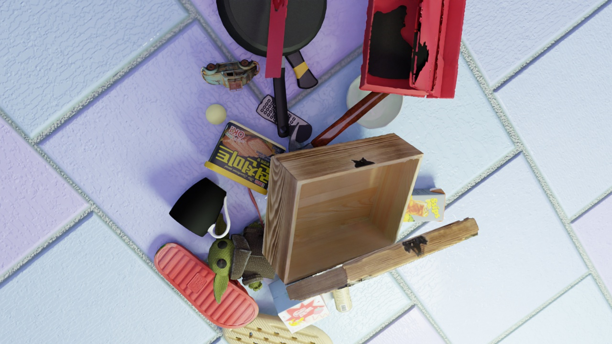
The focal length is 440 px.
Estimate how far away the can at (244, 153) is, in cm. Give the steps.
Edges: (205, 162), (266, 193)
True size ≈ 13.5 cm
Size in pixels = √((266 - 205)² + (193 - 162)²) = 68 px
Distance from the camera = focal length × true size / size in pixels = 440 × 13.5 / 68 = 87.4 cm
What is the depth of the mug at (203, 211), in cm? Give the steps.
Edges: (180, 196), (228, 232)
True size ≈ 12.0 cm
Size in pixels = √((228 - 180)² + (232 - 196)²) = 60 px
Distance from the camera = focal length × true size / size in pixels = 440 × 12.0 / 60 = 88.0 cm
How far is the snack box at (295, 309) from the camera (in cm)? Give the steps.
Edges: (278, 278), (303, 328)
True size ≈ 11.6 cm
Size in pixels = √((303 - 278)² + (328 - 278)²) = 56 px
Distance from the camera = focal length × true size / size in pixels = 440 × 11.6 / 56 = 91.1 cm
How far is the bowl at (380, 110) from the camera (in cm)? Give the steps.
Edges: (347, 90), (398, 114)
True size ≈ 11.3 cm
Size in pixels = √((398 - 347)² + (114 - 90)²) = 56 px
Distance from the camera = focal length × true size / size in pixels = 440 × 11.3 / 56 = 88.8 cm
